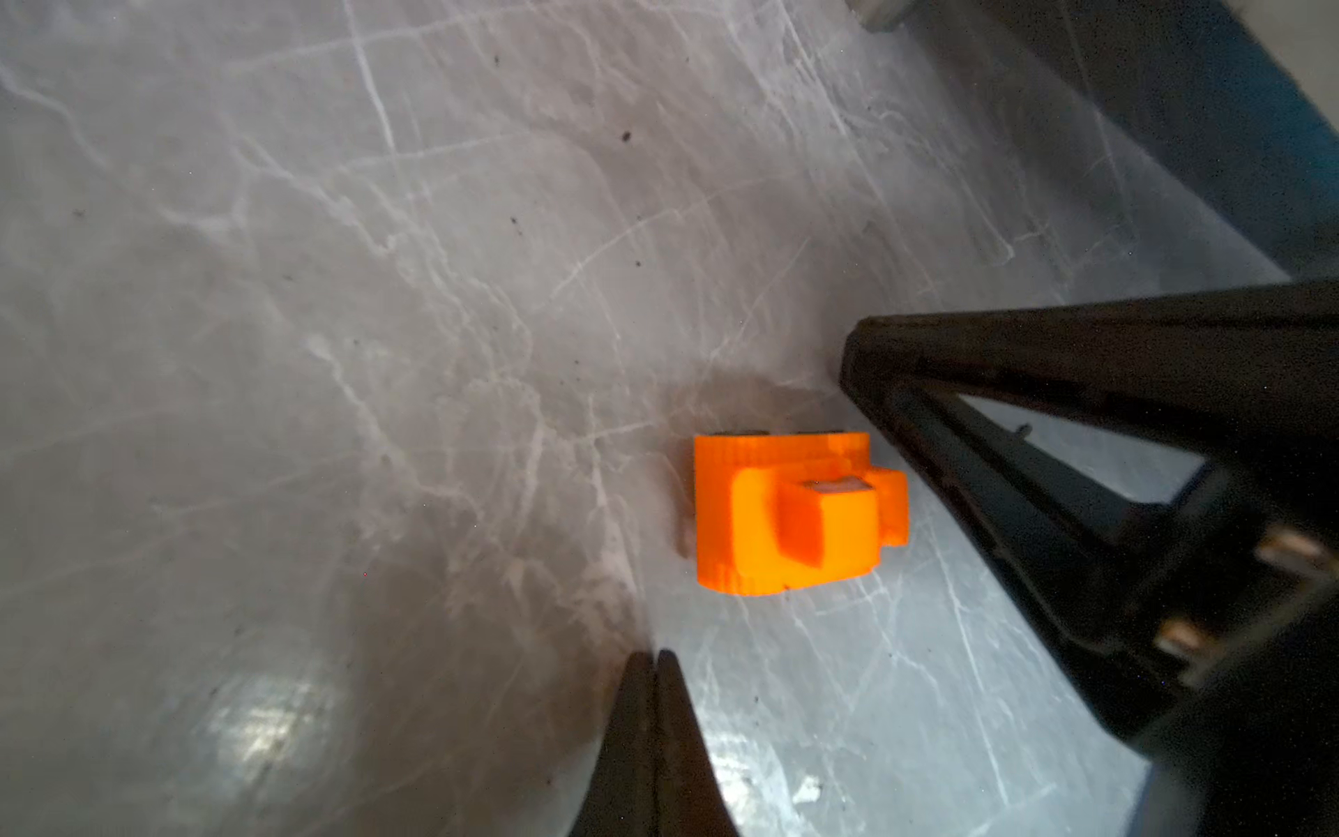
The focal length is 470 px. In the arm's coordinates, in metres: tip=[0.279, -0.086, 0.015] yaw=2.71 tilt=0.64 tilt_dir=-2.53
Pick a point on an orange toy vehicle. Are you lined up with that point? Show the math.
Orange toy vehicle: pixel (802, 513)
Spot straight below the gripper: (640, 668)
Gap right in the picture ≈ 0.019 m
Gap up in the picture ≈ 0.033 m
Picture right, in the arm's axes = (cos(yaw), sin(yaw)) = (cos(2.71), sin(2.71)) = (-0.908, 0.418)
Picture up, in the arm's axes = (-sin(yaw), cos(yaw)) = (-0.418, -0.908)
Move = gap right × picture right + gap up × picture up = 0.019 × (-0.908, 0.418) + 0.033 × (-0.418, -0.908) = (-0.031, -0.022) m
Goal = tip + move = (0.279, -0.086) + (-0.031, -0.022) = (0.248, -0.108) m
Length of the move = √((-0.031)² + (-0.022)²) = 0.038 m
Lined up (within 0.02 m)? 0.038 ≥ 0.02, so no
